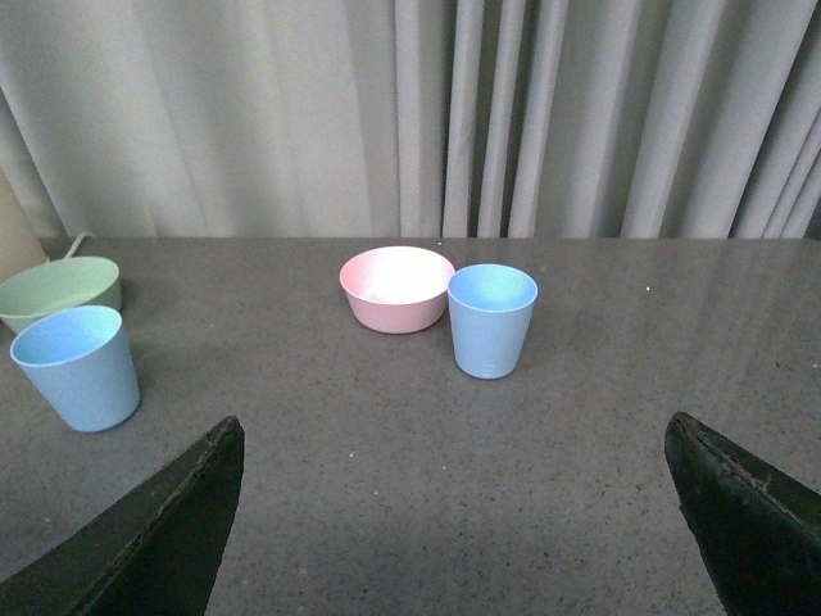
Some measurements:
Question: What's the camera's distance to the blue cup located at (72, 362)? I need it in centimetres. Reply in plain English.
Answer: The distance between the lens and the blue cup located at (72, 362) is 36.8 centimetres.

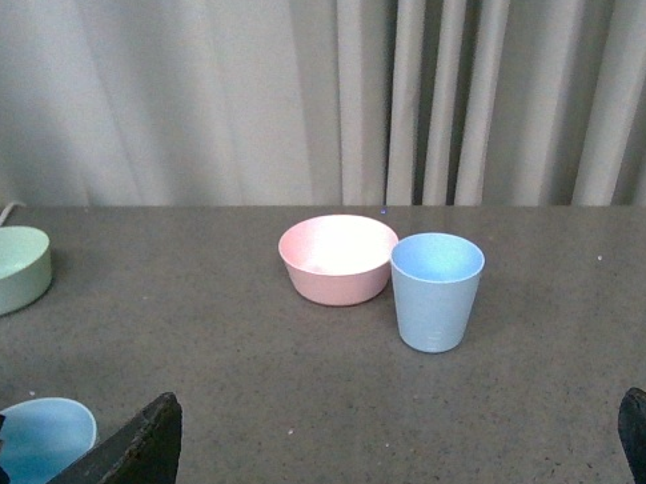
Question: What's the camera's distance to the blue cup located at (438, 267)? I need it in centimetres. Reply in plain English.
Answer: The distance between the lens and the blue cup located at (438, 267) is 47.9 centimetres.

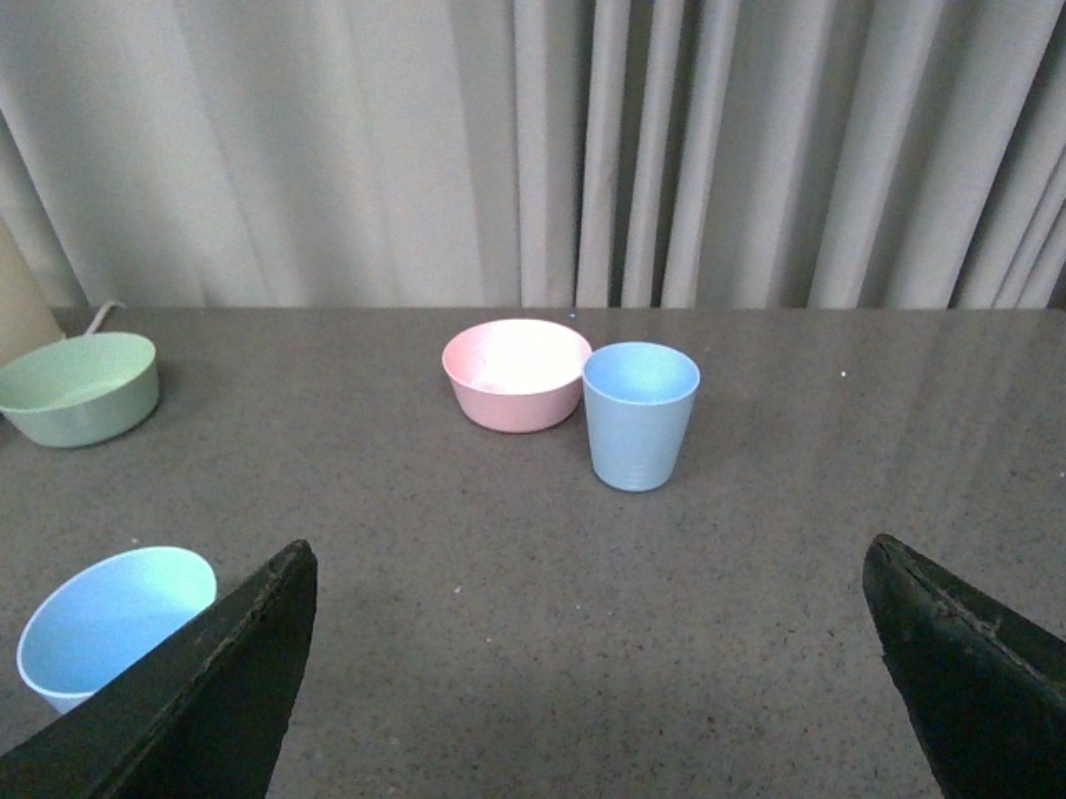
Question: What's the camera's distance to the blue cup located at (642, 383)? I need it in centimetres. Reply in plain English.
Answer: The distance between the lens and the blue cup located at (642, 383) is 47.7 centimetres.

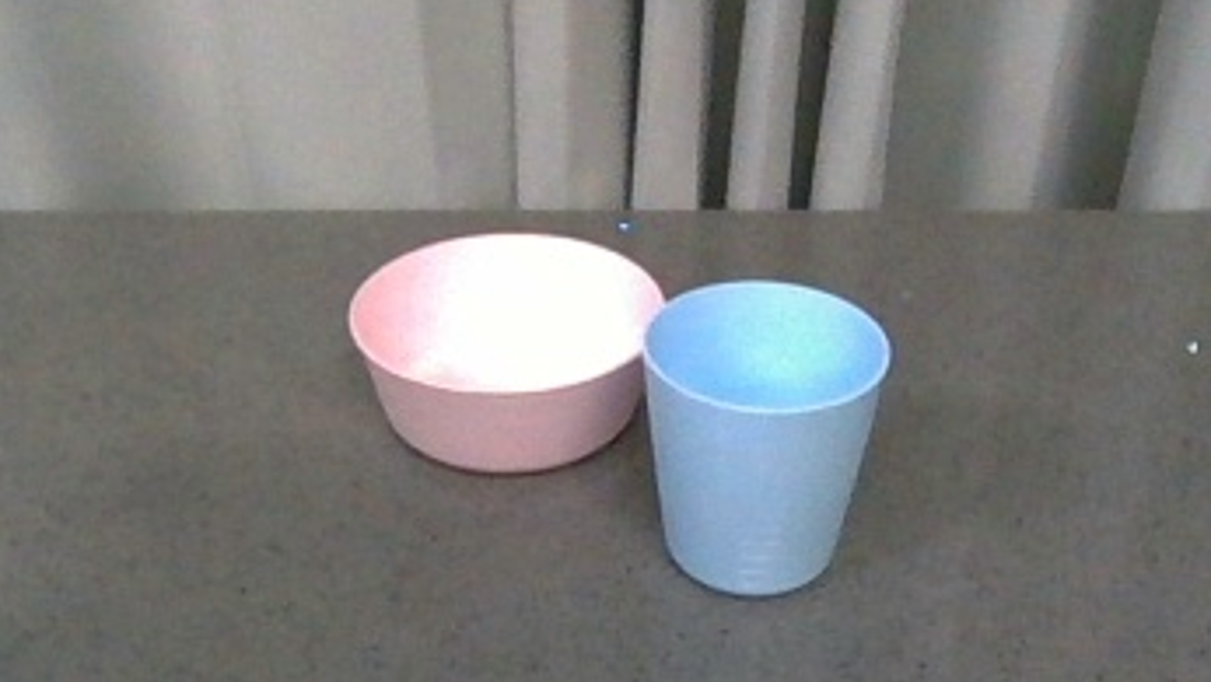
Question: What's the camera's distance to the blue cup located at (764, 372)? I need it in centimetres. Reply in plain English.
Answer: The distance between the lens and the blue cup located at (764, 372) is 47.8 centimetres.

